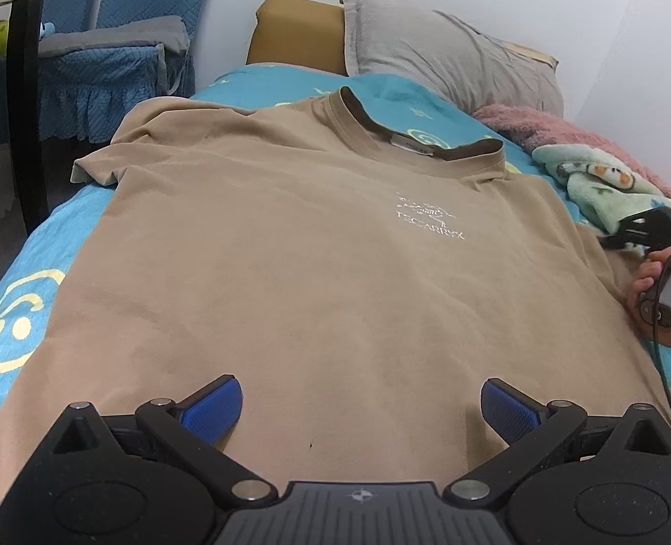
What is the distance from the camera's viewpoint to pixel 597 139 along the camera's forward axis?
627mm

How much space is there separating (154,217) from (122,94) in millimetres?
683

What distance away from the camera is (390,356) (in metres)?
0.179

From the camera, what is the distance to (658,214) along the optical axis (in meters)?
0.291

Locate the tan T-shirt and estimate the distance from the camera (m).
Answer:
(309, 253), 0.222 m

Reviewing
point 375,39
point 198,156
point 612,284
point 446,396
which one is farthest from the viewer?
point 375,39

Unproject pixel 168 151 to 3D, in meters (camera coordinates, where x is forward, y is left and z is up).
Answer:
(0.278, 0.140, 0.102)

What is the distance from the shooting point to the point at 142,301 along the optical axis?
0.166 meters

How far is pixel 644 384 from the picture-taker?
0.738 ft

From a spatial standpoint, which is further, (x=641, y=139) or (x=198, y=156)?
(x=641, y=139)

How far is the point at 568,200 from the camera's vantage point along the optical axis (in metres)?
0.578

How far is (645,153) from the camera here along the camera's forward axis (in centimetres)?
76.6

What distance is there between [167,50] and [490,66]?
2.618 feet

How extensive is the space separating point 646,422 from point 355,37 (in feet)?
3.143

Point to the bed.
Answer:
(13,303)

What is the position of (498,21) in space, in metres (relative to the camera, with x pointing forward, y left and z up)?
(0.890, -0.488, 0.794)

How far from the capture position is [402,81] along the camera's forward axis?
735 millimetres

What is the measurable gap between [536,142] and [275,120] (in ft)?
2.118

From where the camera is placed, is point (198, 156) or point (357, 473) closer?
point (357, 473)
